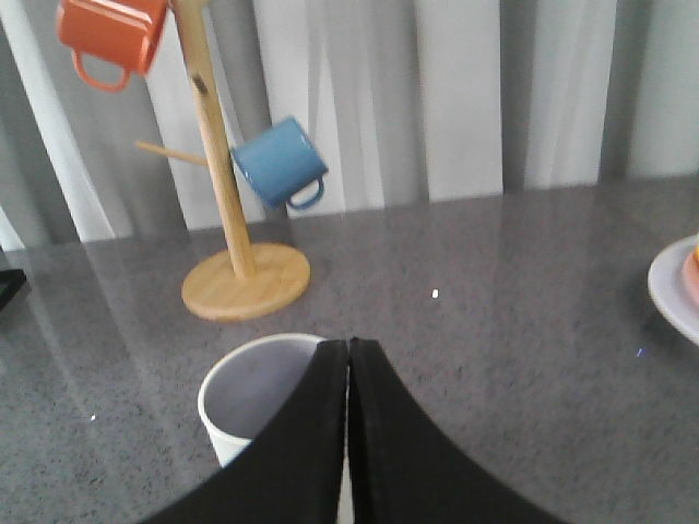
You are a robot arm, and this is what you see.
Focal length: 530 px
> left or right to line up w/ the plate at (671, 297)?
It's right for the plate at (671, 297).
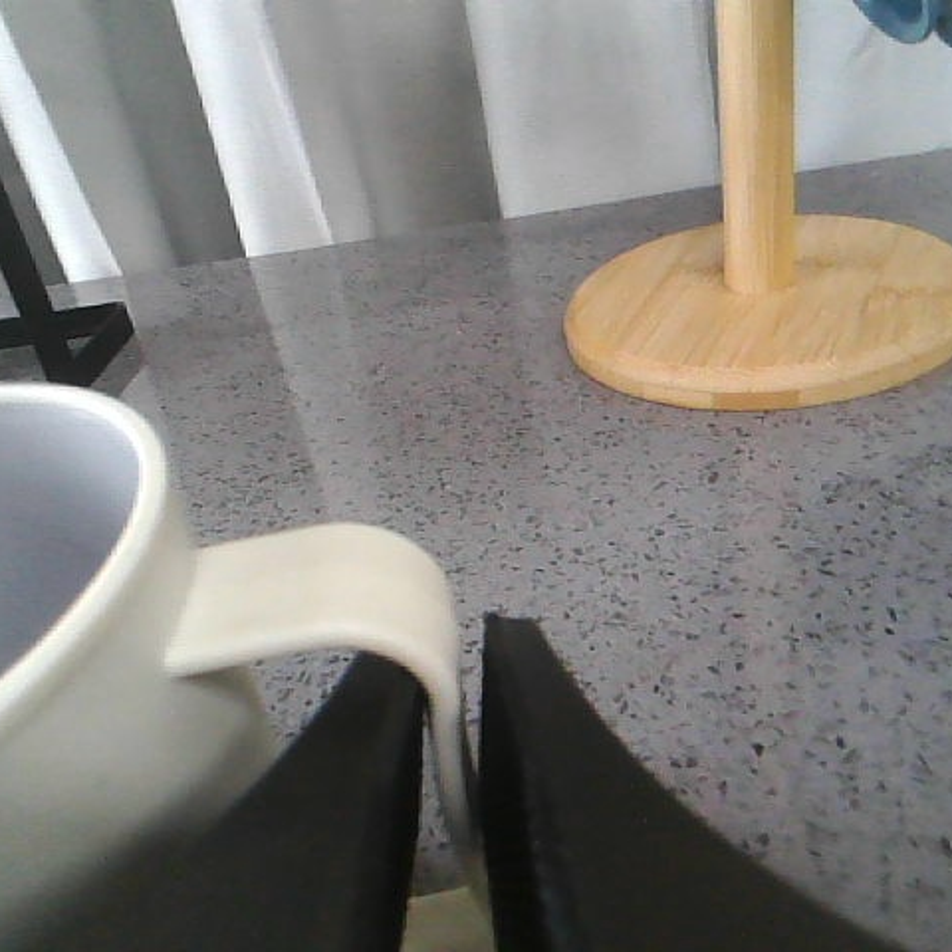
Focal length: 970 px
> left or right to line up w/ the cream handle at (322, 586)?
It's left for the cream handle at (322, 586).
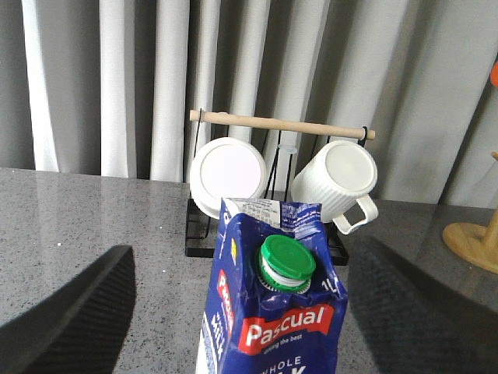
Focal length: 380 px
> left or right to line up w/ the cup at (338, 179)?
It's right for the cup at (338, 179).
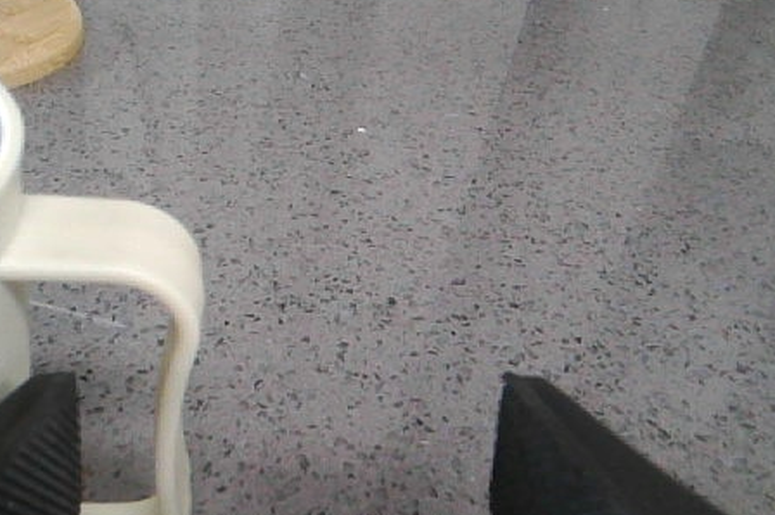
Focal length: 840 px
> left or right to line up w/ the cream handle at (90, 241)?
It's left for the cream handle at (90, 241).
